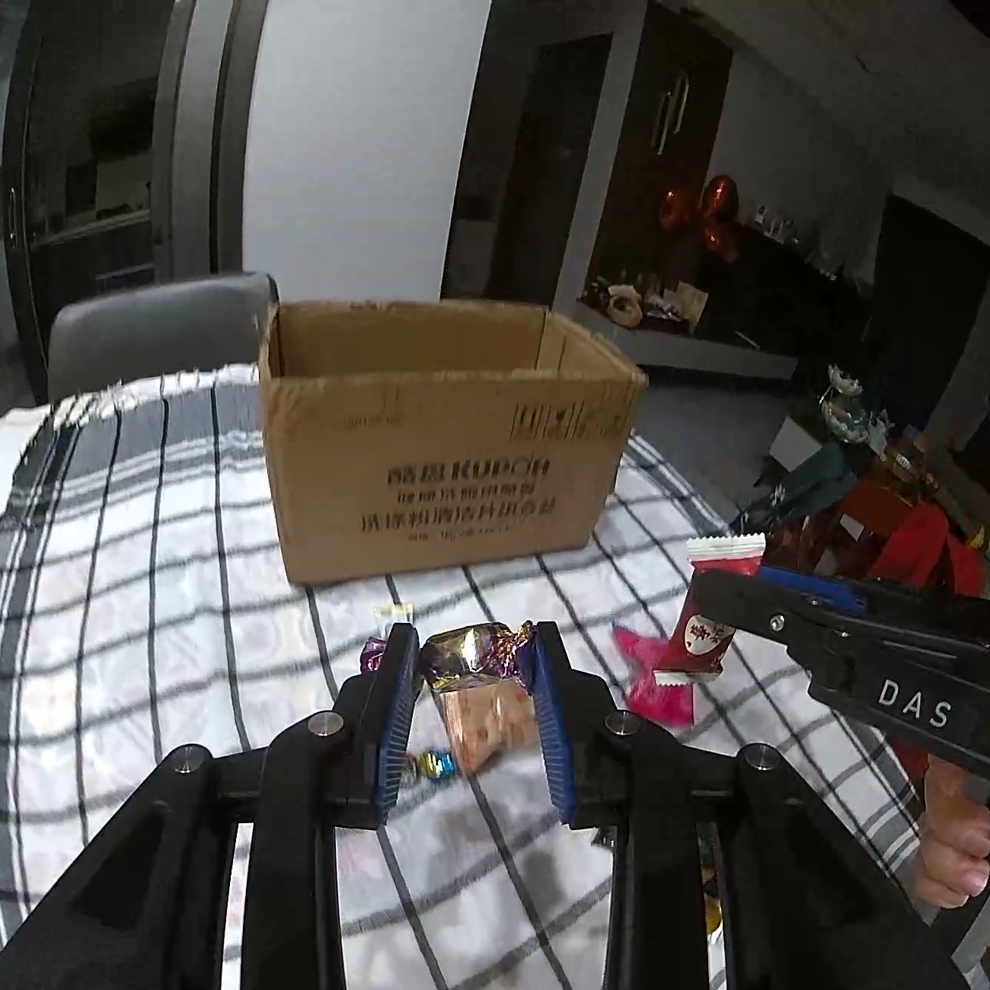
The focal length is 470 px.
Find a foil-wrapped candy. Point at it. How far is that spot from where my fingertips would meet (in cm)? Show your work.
Where the fingertips would meet: at (471, 640), depth ≈ 13.1 cm
Foil-wrapped candy: at (480, 654), depth ≈ 12.1 cm
Ahead = object depth - fingertip depth = 12.1 - 13.1 = -1.0 cm
Right of the fingertips ≈ 0.2 cm
Down from the fingertips ≈ 0.1 cm
Distance = √(ahead² + right² + down²) = √((-1.0)² + 0.2² + 0.1²) = 1.0 cm
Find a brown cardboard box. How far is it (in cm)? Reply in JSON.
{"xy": [429, 435], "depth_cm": 25.2}
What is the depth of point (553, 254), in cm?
252.5
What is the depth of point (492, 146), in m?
2.643
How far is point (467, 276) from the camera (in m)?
3.212
